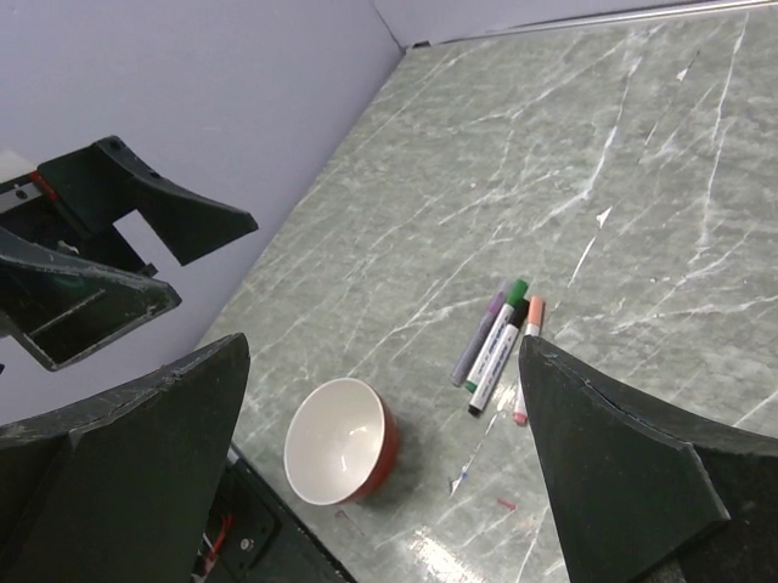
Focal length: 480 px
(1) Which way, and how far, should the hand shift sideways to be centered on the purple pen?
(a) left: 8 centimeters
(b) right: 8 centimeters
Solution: (b) right: 8 centimeters
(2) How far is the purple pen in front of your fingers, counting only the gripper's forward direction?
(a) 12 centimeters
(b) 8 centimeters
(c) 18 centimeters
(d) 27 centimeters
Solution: (c) 18 centimeters
